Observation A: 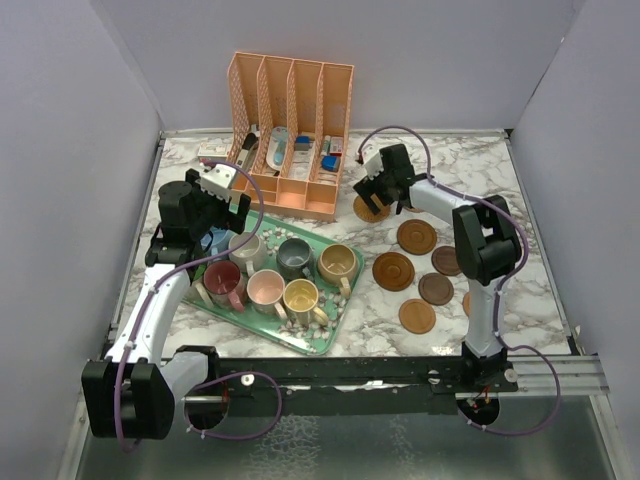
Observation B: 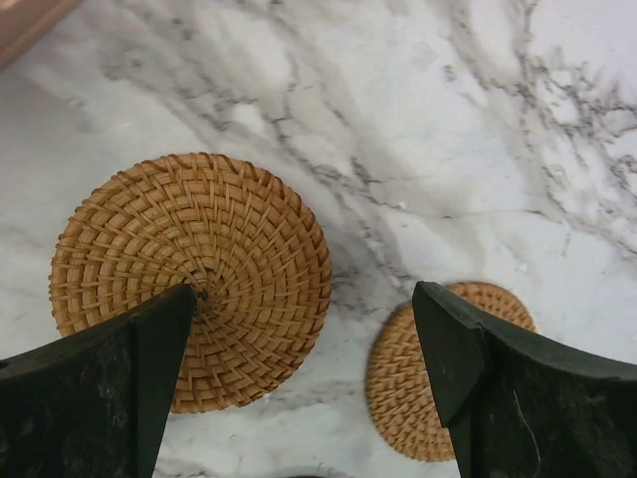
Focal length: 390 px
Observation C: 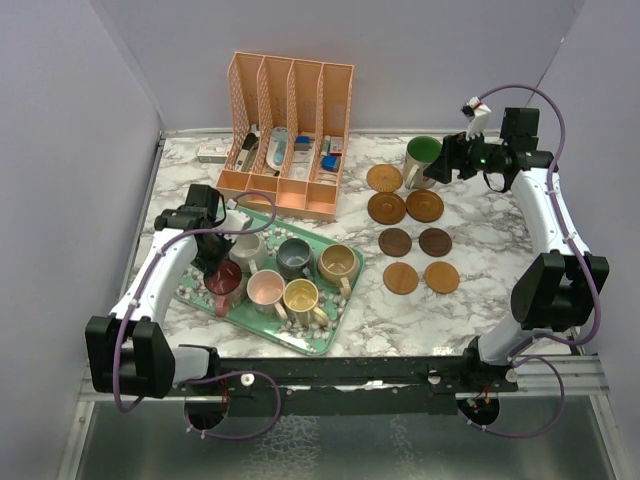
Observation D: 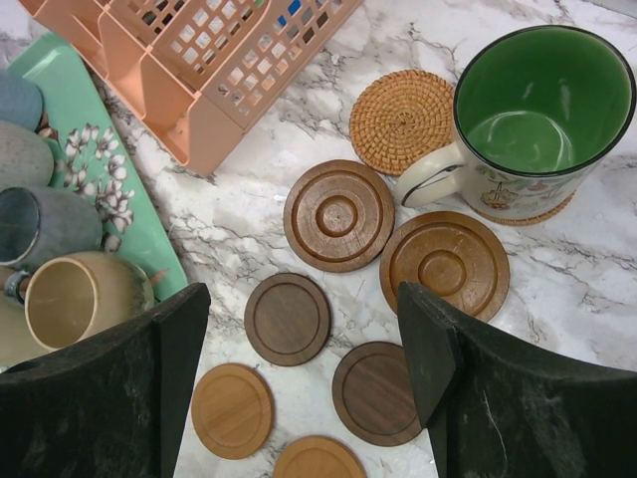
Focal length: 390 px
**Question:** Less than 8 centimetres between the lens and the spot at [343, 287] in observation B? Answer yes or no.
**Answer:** no

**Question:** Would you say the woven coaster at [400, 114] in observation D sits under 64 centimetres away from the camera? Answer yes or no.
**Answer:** yes

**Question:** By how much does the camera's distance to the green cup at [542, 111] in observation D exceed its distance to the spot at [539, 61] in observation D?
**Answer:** 5.3 centimetres

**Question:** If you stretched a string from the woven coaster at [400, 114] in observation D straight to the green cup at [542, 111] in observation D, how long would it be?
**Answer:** 12.2 centimetres

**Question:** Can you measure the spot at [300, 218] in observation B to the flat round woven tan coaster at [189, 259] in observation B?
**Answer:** 4.6 centimetres

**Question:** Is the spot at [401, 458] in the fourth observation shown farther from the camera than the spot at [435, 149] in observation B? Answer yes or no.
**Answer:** yes

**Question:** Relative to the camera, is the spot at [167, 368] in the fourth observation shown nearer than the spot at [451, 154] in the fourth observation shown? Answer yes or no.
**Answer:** yes

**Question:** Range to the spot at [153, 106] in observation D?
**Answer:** 41.8 centimetres

